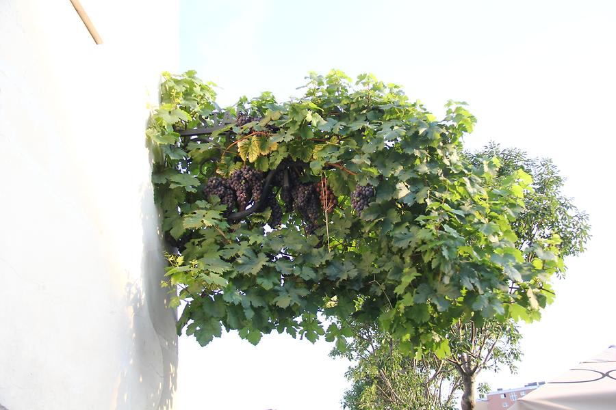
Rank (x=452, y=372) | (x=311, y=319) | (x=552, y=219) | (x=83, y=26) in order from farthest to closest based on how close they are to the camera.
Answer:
(x=452, y=372)
(x=552, y=219)
(x=311, y=319)
(x=83, y=26)

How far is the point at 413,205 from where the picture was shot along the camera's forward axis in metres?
2.44

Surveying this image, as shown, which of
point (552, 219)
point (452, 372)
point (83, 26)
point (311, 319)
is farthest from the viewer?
point (452, 372)

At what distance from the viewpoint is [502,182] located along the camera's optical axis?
2516 mm

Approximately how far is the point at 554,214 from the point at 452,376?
3446mm

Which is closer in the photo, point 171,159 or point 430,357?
point 171,159

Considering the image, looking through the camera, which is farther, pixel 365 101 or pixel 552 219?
pixel 552 219

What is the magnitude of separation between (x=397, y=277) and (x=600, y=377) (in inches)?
49.1

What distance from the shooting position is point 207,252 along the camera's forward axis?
8.09ft

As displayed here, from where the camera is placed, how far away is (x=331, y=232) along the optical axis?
261 cm

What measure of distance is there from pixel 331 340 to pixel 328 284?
0.24 meters

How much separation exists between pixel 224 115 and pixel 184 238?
0.64 meters

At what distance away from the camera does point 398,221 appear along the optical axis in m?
2.37

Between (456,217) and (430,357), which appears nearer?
(456,217)

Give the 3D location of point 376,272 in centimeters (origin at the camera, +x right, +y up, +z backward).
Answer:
(30, -29, -246)

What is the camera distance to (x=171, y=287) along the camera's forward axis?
263cm

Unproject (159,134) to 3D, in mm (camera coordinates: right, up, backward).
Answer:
(-683, 327, -2619)

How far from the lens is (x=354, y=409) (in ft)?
39.1

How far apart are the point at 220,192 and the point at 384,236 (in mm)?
785

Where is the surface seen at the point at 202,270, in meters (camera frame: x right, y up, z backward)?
(-0.43, -0.27, -2.32)

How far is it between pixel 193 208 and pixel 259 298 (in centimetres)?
59

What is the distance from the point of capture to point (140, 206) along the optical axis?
242 centimetres

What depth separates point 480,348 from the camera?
780 centimetres
